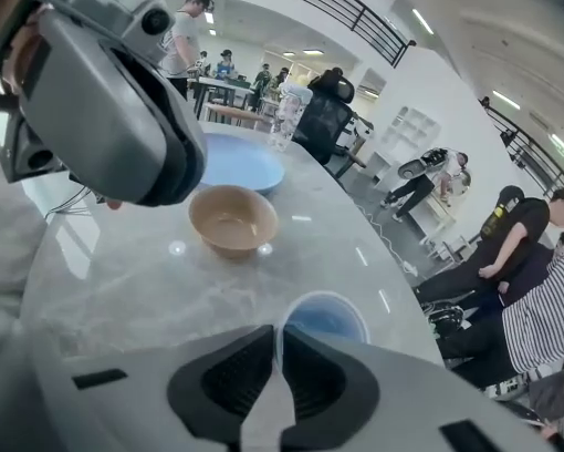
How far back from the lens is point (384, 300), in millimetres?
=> 265 mm.
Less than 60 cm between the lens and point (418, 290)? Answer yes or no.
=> No.
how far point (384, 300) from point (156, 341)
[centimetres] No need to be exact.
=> My estimate is 35 cm.
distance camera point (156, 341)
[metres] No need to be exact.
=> About 0.12 m.
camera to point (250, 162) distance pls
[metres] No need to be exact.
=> Its depth is about 0.40 m.
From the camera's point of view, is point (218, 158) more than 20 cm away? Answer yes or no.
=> Yes.
